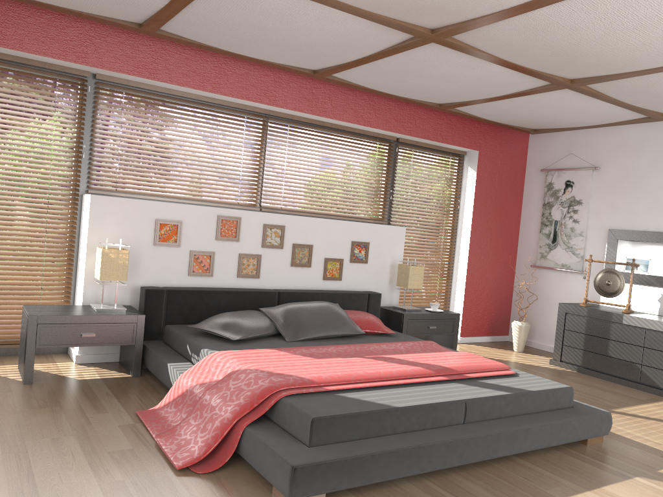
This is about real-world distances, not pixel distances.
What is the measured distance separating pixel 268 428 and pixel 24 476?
1.01m

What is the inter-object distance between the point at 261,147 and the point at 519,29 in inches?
97.8

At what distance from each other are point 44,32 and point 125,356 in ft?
7.49

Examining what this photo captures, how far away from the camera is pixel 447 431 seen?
2.80m

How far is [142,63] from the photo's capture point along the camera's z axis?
4252 millimetres

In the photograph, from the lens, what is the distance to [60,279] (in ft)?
13.9

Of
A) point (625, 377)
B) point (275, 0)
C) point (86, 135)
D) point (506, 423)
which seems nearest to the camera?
point (506, 423)

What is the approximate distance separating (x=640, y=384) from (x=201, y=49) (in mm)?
4540

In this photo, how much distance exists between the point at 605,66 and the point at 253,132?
2.79 meters

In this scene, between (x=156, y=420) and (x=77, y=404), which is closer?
(x=156, y=420)

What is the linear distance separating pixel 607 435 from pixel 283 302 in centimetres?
251

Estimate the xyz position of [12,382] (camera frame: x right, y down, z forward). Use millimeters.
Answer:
(-1957, 820, 3523)

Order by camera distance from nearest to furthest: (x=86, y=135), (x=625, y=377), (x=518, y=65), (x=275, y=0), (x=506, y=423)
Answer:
(x=506, y=423)
(x=275, y=0)
(x=518, y=65)
(x=86, y=135)
(x=625, y=377)

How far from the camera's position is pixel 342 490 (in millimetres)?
2477

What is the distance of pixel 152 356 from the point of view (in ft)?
12.5

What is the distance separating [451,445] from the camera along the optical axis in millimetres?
2687

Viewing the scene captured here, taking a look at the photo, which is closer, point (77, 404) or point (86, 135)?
point (77, 404)

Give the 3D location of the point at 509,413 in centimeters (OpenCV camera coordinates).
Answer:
(97, 90, 313)

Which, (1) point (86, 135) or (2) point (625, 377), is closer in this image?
(1) point (86, 135)

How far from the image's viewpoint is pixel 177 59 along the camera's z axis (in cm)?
438

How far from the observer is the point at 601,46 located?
11.0 ft

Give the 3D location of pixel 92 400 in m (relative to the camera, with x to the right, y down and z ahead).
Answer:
(-1.38, 0.88, 3.32)

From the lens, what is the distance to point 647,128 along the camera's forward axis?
5499mm
